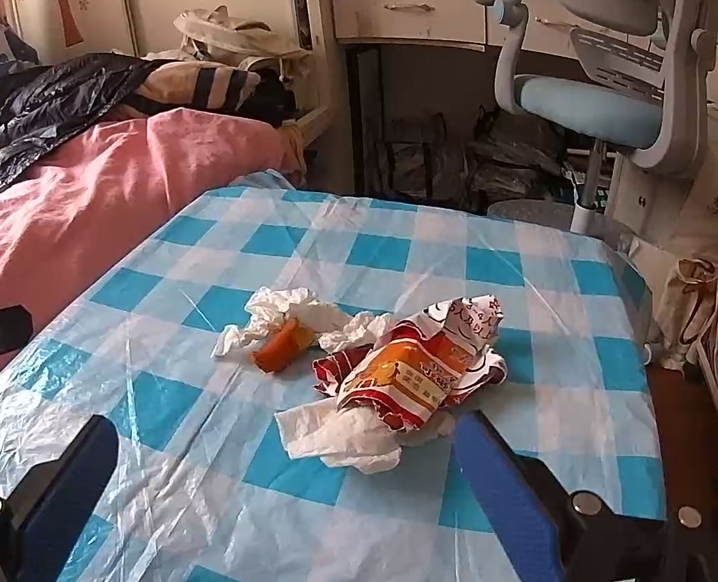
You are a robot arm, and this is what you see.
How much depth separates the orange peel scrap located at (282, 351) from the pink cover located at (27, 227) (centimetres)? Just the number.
7.2
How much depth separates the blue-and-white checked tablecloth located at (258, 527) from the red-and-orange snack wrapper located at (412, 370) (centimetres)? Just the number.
5.3
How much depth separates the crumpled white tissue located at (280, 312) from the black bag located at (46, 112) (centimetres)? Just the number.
32.4
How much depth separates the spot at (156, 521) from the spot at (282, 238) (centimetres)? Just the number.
23.7
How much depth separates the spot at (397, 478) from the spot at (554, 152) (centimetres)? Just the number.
111.8
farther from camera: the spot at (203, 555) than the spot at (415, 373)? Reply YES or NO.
NO
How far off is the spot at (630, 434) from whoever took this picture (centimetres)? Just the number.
22.0
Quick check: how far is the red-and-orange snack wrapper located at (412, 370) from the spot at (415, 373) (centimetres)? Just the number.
0.3
